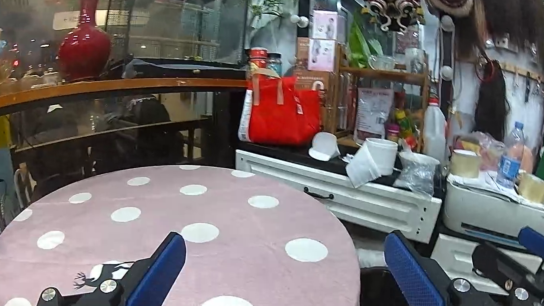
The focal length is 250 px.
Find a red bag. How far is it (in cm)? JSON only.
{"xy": [279, 114], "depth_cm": 91.0}
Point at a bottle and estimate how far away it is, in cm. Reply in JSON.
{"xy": [433, 118], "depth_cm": 74.6}
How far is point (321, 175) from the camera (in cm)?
80.8
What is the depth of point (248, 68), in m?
1.085
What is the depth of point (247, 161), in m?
0.990
